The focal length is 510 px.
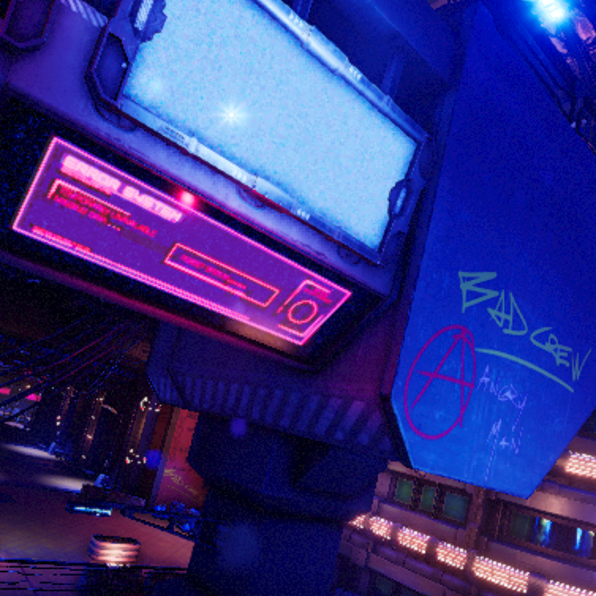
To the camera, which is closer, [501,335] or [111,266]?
[111,266]

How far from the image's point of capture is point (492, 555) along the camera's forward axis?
64.4 feet

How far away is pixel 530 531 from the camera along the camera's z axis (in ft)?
65.6

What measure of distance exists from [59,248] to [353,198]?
312 cm

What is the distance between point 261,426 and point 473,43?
21.2ft

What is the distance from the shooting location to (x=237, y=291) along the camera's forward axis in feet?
19.3

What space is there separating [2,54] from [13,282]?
2924cm

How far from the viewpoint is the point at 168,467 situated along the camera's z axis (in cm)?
3260

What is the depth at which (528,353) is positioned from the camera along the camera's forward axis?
329 inches

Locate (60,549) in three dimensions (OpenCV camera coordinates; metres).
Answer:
(-10.46, 11.10, 20.07)

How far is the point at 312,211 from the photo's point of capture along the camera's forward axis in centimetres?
545

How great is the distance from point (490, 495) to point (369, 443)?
16.2m

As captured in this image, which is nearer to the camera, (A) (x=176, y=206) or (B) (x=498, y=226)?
(A) (x=176, y=206)

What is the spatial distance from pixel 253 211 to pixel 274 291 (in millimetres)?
1147

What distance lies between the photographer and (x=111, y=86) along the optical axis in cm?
404

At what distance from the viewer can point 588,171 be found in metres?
9.84

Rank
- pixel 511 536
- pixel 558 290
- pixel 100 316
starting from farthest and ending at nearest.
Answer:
pixel 100 316 > pixel 511 536 > pixel 558 290

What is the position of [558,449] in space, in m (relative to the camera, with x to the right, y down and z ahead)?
(4.40, 2.66, 8.98)

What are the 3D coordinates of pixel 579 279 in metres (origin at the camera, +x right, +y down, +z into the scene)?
(4.81, -0.24, 9.56)

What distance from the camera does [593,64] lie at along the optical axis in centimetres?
1566

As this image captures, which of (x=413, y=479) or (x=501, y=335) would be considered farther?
(x=413, y=479)

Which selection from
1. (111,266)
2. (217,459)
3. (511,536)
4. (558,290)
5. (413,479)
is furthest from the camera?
(413,479)

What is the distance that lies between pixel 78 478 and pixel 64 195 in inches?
1515
